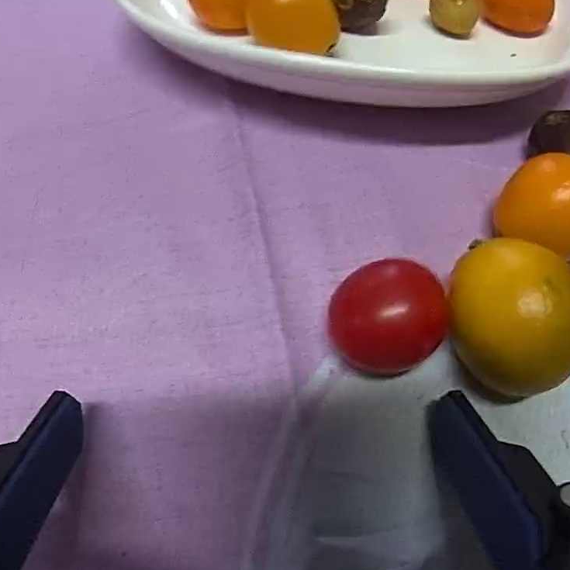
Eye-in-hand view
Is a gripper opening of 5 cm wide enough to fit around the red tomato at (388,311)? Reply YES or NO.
YES

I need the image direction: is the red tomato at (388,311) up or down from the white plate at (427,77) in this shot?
down

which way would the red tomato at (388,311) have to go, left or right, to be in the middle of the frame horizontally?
left

